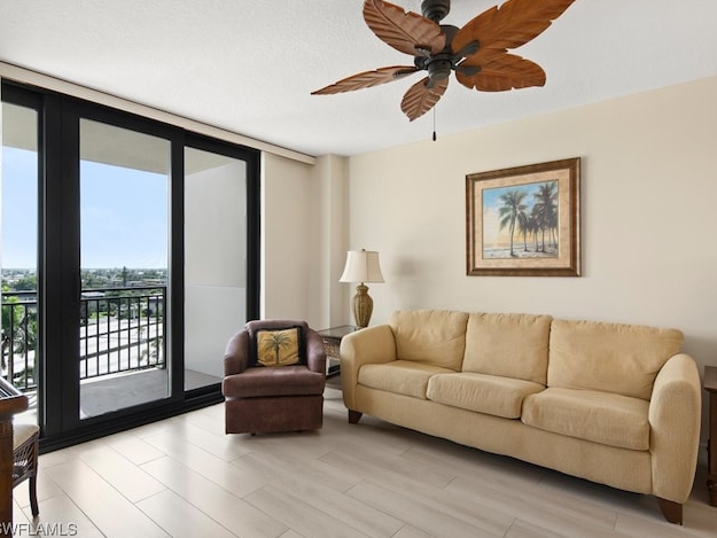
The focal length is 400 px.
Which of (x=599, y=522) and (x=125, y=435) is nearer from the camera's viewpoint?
(x=599, y=522)

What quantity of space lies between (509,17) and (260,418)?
2.78 m

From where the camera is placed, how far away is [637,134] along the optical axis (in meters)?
2.87

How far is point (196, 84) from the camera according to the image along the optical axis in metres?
2.72

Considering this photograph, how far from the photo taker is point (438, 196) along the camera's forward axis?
3.84 meters

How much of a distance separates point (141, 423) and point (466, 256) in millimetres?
3094

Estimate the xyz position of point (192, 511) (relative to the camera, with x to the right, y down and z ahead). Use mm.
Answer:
(-855, 1243, 2025)

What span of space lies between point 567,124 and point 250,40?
245cm

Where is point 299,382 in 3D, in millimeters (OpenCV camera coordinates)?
(-437, 846, 2943)

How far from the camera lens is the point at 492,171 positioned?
11.4 feet

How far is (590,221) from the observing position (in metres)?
3.05

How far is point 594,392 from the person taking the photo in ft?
8.36

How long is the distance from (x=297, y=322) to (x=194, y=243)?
1887mm

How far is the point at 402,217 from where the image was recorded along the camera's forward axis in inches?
161

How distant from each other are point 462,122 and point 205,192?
9.79 feet

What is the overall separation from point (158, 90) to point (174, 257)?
4.38 feet

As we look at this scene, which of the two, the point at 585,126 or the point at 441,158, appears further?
the point at 441,158

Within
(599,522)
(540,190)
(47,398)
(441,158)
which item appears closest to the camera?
(599,522)

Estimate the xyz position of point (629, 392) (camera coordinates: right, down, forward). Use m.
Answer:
(1.71, 0.78, 2.52)

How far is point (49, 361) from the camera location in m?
2.73

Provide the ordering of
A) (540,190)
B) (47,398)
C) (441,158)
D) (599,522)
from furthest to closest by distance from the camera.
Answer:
(441,158) → (540,190) → (47,398) → (599,522)

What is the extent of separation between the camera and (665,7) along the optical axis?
6.25ft

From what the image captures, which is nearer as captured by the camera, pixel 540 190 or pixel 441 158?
pixel 540 190
